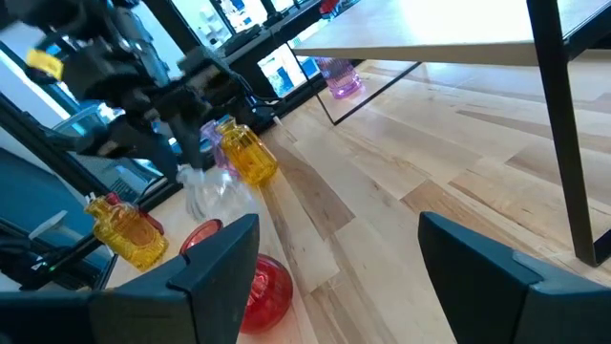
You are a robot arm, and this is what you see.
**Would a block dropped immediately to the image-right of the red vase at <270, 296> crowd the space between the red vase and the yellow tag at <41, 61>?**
no

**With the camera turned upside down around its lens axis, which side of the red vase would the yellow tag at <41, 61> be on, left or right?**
right

